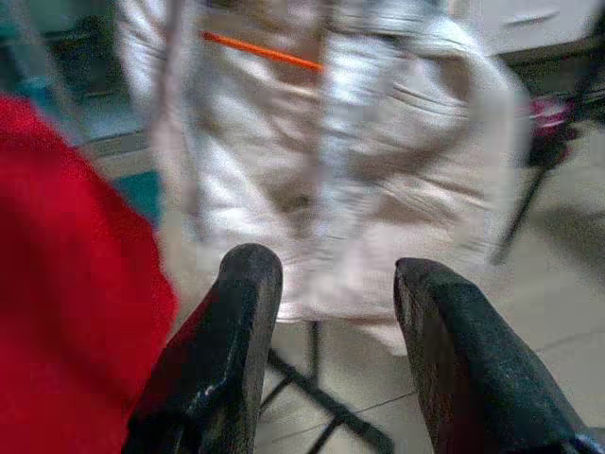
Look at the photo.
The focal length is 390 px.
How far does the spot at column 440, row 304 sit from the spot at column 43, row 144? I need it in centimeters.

33.4

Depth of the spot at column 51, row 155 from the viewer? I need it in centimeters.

30.2

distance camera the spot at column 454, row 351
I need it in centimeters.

6.4

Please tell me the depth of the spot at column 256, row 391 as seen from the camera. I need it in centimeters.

7.2

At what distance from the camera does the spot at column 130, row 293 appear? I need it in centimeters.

38.5

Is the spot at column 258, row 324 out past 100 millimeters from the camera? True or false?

false

